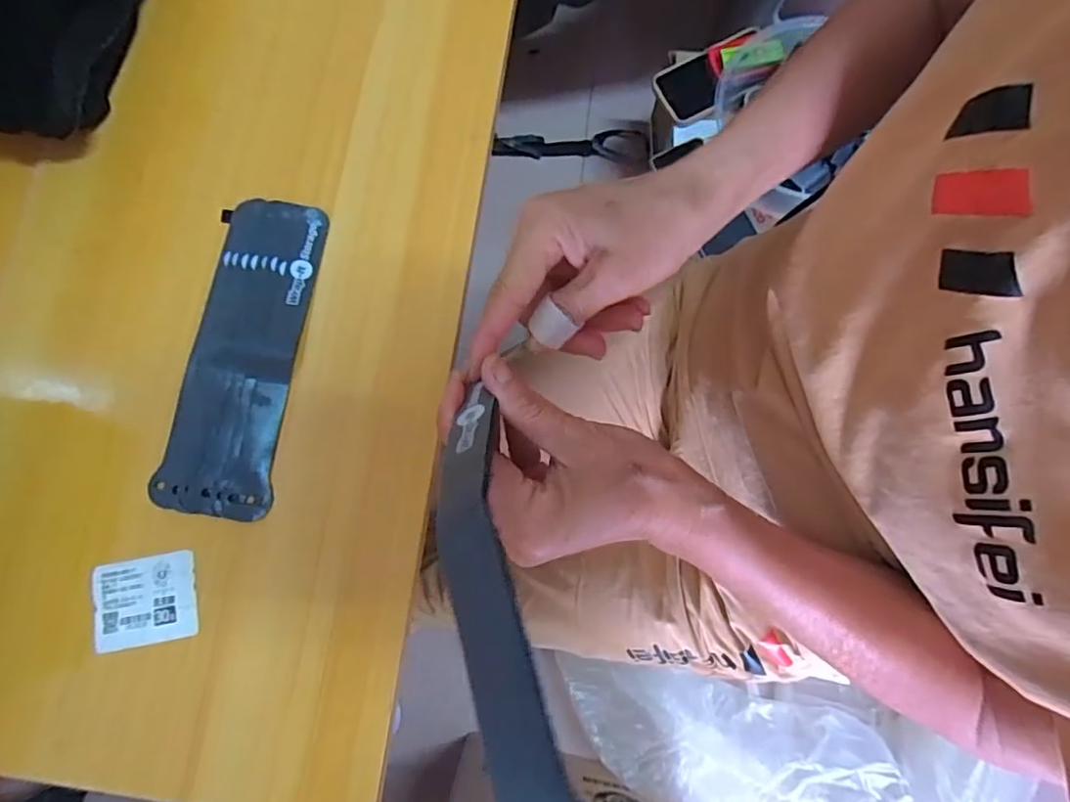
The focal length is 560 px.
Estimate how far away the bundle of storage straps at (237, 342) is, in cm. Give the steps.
Opposite edges: (272, 199), (207, 516)
Real span ~ 20.2 cm
Apparent span = sqrt((272 - 207)**2 + (516 - 199)**2) = 324 px
Distance = focal length * real span / apparent span = 560 * 20.2 / 324 = 34.9 cm
